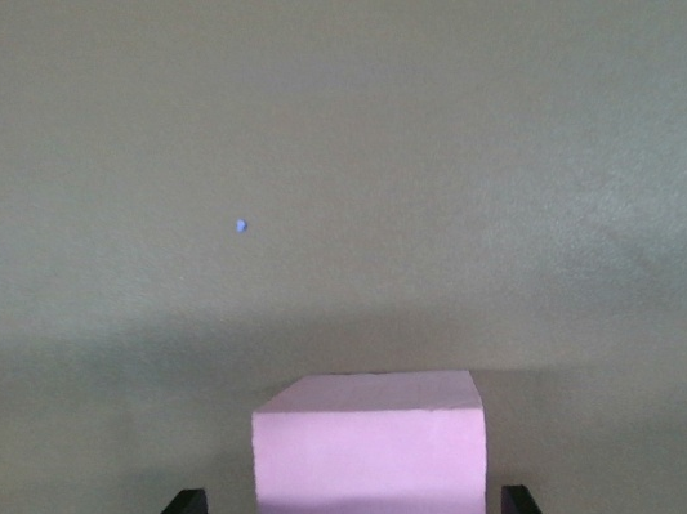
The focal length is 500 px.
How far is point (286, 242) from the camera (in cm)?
19.3
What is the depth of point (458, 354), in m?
0.190
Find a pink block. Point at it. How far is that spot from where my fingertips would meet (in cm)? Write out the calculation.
Where the fingertips would meet: pixel (355, 492), depth ≈ 16.4 cm
Pink block: pixel (369, 463), depth ≈ 13.3 cm
Ahead = object depth - fingertip depth = 13.3 - 16.4 = -3.1 cm
Right of the fingertips ≈ 0.6 cm
Down from the fingertips ≈ -1.9 cm
Straight-line distance = sqrt(ahead^2 + right^2 + down^2) = sqrt((-3.1)^2 + 0.6^2 + (-1.9)^2) = 3.7 cm
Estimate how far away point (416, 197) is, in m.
0.188
